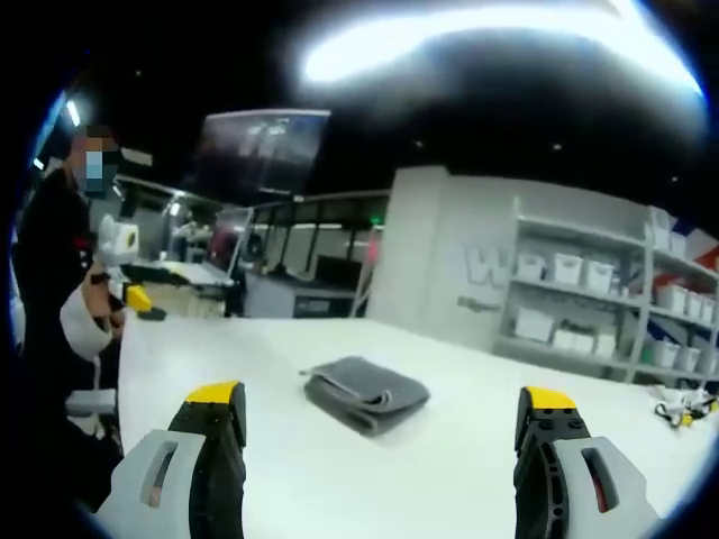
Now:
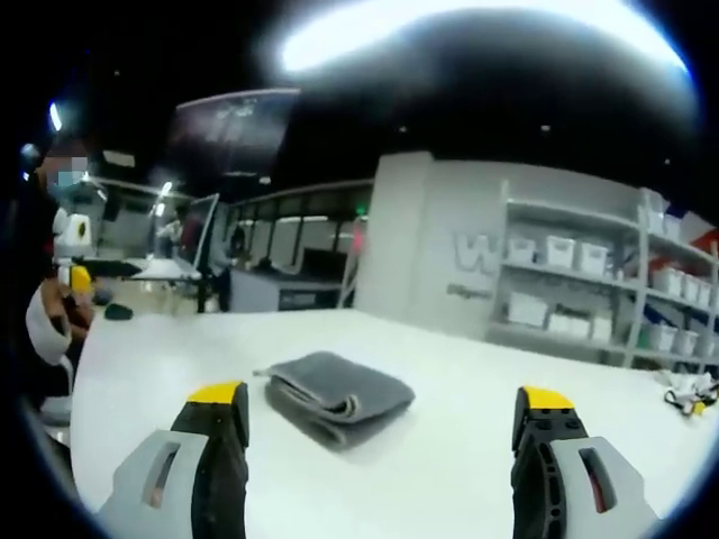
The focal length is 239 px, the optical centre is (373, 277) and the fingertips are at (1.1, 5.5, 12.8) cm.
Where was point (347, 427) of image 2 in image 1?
[379, 416]
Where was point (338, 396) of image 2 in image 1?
[373, 392]
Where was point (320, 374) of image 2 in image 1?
[354, 374]
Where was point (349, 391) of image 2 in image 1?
[382, 387]
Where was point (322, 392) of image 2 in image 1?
[358, 388]
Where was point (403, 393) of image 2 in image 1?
[422, 392]
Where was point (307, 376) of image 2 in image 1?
[343, 375]
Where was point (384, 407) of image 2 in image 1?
[408, 402]
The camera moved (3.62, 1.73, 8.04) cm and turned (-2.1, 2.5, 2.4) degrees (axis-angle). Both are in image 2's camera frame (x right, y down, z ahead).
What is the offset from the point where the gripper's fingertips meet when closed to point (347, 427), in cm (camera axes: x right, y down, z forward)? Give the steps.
Same point in image 1: (379, 416)
Lens distortion: too large to triangulate
Estimated depth ≈ 26.1 cm
Right of the camera ≈ -3.3 cm
Down from the camera ≈ 19.2 cm
Offset = (right, down, depth) − fingertips = (-3.3, 19.2, 26.1) − (1.1, 5.5, 12.8) = (-4.4, 13.7, 13.3) cm
Between the fingers? no
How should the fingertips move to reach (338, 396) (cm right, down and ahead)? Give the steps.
Same point in image 1: (373, 392)
Lens distortion: too large to triangulate
Estimated depth ≈ 29.4 cm
Right of the camera ≈ -4.7 cm
Down from the camera ≈ 16.3 cm
Offset = (right, down, depth) − fingertips = (-4.7, 16.3, 29.4) − (1.1, 5.5, 12.8) = (-5.8, 10.8, 16.6) cm
Between the fingers? no
